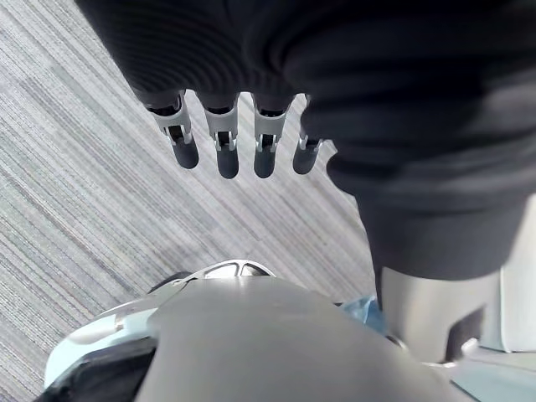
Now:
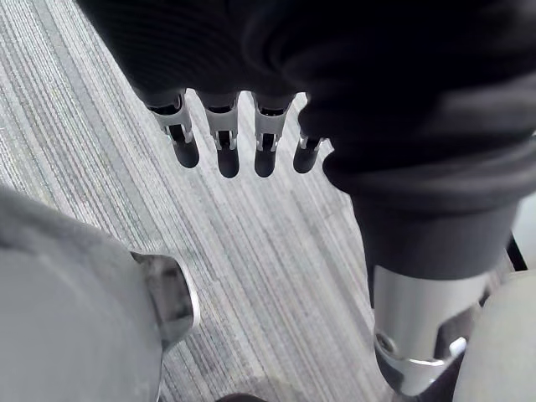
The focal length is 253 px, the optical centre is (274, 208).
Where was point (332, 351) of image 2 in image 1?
[344, 260]
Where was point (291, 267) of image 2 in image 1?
[305, 217]
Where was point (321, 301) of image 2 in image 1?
[330, 233]
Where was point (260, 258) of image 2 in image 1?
[284, 218]
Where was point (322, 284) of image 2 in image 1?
[329, 222]
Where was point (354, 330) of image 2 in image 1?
[357, 244]
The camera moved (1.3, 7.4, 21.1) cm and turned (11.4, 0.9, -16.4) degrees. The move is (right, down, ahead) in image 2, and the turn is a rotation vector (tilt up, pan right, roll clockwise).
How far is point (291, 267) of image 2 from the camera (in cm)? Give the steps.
Match in image 1: (305, 217)
Lens distortion: small
With the camera's turn undone = (305, 217) rotated by (-11.4, -0.9, 16.4) degrees = (291, 276)
Disparity in y = 276 - 267 = 9 px, too small to triangulate
Depth ≈ 47.0 cm
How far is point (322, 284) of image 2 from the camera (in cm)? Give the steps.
Match in image 1: (329, 222)
Lens distortion: small
With the camera's turn undone = (329, 222) rotated by (-11.4, -0.9, 16.4) degrees = (313, 288)
Disparity in x = 313 - 322 = -9 px, too small to triangulate
Depth ≈ 49.8 cm
